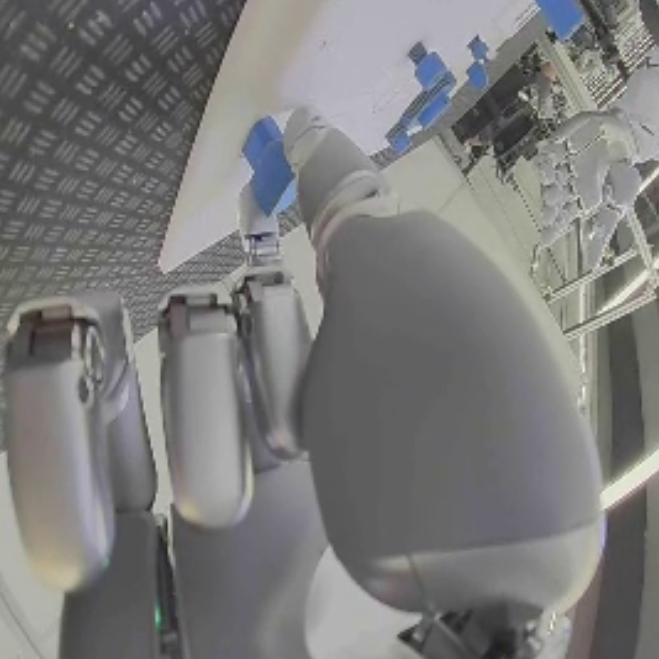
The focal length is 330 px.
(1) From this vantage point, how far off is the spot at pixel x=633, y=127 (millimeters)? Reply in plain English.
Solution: The estimated depth of the spot at pixel x=633, y=127 from the camera is 230mm.
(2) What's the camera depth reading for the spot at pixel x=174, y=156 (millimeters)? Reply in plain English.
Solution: Measured from the camera, the spot at pixel x=174, y=156 is 111mm away.
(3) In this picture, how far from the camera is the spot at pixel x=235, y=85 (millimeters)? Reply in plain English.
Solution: From the lens, the spot at pixel x=235, y=85 is about 91mm away.
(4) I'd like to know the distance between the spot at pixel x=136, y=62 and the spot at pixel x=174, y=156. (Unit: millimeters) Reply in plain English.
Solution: Measured point to point, the spot at pixel x=136, y=62 and the spot at pixel x=174, y=156 are 47mm apart.
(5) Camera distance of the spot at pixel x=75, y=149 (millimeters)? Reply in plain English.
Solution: Measured from the camera, the spot at pixel x=75, y=149 is 71mm away.
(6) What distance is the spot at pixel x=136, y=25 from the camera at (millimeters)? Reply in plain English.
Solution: From the lens, the spot at pixel x=136, y=25 is about 56mm away.
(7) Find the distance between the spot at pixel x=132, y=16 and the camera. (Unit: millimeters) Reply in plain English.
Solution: As far as I can tell, the spot at pixel x=132, y=16 is 53mm from the camera.
